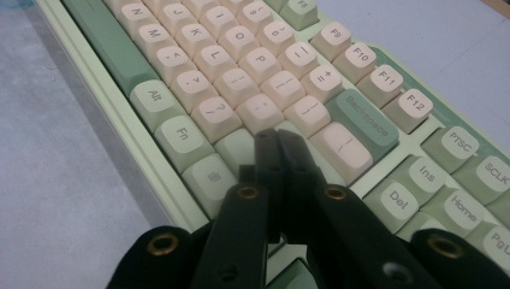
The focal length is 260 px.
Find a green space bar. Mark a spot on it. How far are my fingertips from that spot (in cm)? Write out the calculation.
Where the fingertips would meet: at (275, 159), depth ≈ 11.2 cm
Green space bar: at (124, 62), depth ≈ 12.4 cm
Forward = object depth - fingertip depth = 12.4 - 11.2 = 1.2 cm
Right of the fingertips ≈ -7.1 cm
Down from the fingertips ≈ -4.6 cm
Total distance = √(forward² + right² + down²) = √(1.2² + (-7.1)² + (-4.6)²) = 8.5 cm
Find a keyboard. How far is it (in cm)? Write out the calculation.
Location: (206, 71)
Edges: (93, 94), (499, 148)
Apparent size = √((499 - 93)² + (148 - 94)²) = 410 px
True size ≈ 20.5 cm
Distance from the camera = focal length · true size / apparent size = 260 · 20.5 / 410 = 13.0 cm
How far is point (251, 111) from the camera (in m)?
0.120
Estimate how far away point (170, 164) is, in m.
0.113
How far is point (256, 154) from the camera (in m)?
0.085
